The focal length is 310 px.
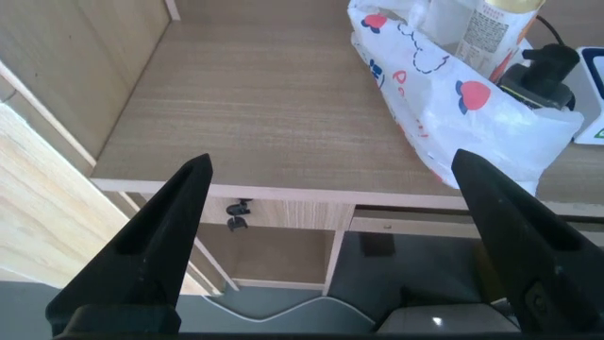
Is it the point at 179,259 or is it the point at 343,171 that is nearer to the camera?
the point at 179,259

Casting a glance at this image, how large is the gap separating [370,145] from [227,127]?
0.181 meters

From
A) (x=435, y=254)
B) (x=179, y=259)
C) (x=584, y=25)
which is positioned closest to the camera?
(x=179, y=259)

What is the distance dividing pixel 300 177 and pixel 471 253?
906 mm

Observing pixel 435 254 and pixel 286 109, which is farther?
pixel 435 254

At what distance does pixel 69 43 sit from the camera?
12.43 inches

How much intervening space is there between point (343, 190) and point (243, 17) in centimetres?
37.8

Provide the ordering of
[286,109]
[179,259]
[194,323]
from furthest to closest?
[194,323] → [286,109] → [179,259]

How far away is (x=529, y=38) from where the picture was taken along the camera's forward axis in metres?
0.524

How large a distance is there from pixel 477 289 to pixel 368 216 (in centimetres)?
74.7

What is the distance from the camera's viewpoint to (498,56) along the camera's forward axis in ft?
1.216

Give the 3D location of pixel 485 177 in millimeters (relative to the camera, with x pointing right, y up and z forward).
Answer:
(63, 0, 105)

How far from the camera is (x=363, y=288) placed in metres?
0.953

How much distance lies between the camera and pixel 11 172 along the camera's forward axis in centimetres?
35.4

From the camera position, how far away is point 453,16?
0.438 m

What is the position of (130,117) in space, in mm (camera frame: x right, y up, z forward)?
(-226, 77, 399)

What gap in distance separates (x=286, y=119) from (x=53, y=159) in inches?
10.43

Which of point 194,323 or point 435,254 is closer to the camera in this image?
point 194,323

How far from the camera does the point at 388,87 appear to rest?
0.344 meters

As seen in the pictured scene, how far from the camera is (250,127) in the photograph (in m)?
0.393

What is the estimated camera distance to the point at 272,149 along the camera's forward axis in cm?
37.4

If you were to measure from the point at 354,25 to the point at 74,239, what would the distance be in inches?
22.31

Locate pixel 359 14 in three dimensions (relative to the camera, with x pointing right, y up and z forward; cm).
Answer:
(6.3, 18.4, 34.8)
